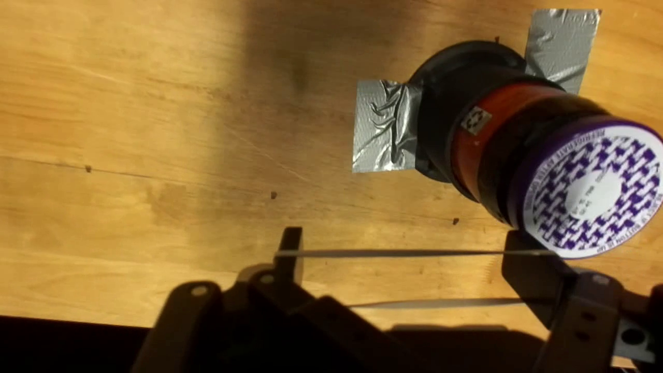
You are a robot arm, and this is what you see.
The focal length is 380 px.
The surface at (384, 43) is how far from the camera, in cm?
It's 25.8 cm away.
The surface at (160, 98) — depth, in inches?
10.4 in, roughly.
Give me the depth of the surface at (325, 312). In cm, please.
9.2 cm from the camera.
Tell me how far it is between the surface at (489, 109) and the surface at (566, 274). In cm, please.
Looks like 10.1 cm.
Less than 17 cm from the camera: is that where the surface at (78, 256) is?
No
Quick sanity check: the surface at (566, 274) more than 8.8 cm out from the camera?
Yes
